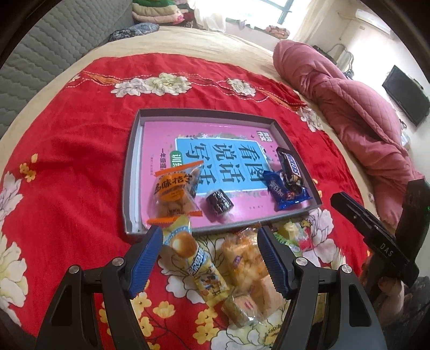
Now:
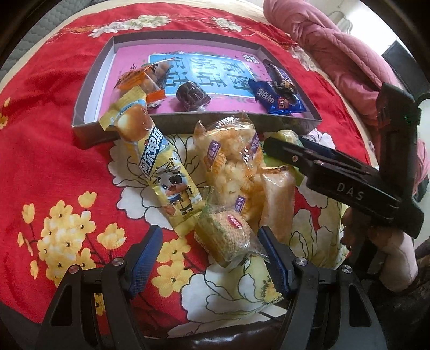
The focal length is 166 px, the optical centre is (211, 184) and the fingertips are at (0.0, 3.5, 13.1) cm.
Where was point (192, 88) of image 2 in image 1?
[220, 199]
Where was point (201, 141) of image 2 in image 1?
[228, 251]
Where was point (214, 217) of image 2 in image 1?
[236, 303]
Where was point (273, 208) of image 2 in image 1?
[273, 298]
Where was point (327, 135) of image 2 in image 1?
[326, 211]
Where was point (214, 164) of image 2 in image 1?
[237, 269]
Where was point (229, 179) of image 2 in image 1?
[245, 276]
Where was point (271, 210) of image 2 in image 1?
[272, 299]
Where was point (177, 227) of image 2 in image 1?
[208, 301]
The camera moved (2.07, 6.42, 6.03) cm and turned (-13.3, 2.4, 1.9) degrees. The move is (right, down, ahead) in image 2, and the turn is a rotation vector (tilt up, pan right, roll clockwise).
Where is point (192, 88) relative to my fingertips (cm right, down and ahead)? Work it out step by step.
In image 1: (220, 199)
Lens distortion: too large to triangulate
Depth ≈ 14.5 cm
Right of the camera ≈ -1.9 cm
Down from the camera ≈ -9.5 cm
Offset = (right, down, depth) − fingertips = (-1.9, -9.5, 14.5) − (0.0, 3.5, 13.1) = (-1.9, -13.0, 1.4) cm
Between the fingers? no
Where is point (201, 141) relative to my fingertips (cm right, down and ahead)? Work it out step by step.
In image 1: (228, 251)
Lens distortion: too large to triangulate
Depth ≈ 11.7 cm
Right of the camera = (x − centre x) × depth ÷ focal length = (201 − 211) × 11.7 ÷ 166 = -0.7 cm
Down from the camera = (y − centre y) × depth ÷ focal length = (141 − 184) × 11.7 ÷ 166 = -3.0 cm
Offset = (right, down, depth) − fingertips = (-0.7, -3.0, 11.7) − (0.0, 3.5, 13.1) = (-0.7, -6.5, -1.4) cm
Between the fingers? no
